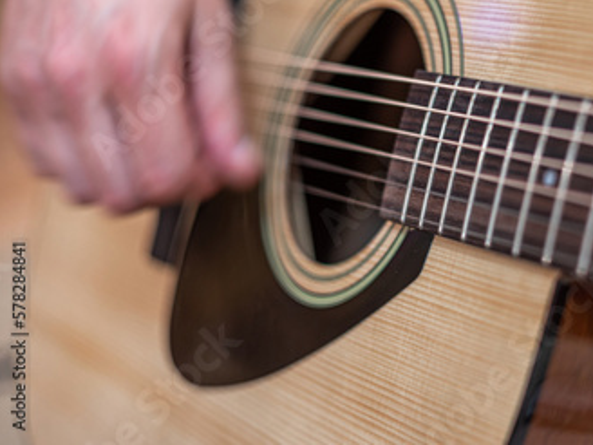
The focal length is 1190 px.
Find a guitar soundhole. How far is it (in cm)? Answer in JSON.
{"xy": [344, 163], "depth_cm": 44.1}
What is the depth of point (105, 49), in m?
0.43
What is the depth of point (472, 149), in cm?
34.6
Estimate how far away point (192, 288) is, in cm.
45.8
